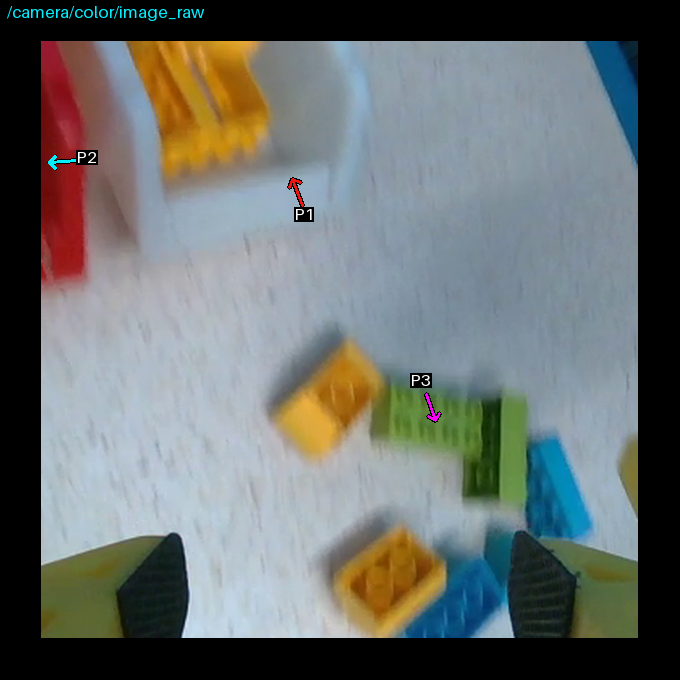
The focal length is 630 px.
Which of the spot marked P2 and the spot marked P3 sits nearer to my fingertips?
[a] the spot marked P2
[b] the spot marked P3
a

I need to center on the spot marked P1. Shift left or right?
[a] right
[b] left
b

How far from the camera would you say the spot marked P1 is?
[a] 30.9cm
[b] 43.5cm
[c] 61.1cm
a

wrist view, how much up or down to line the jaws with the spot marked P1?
0.2cm up

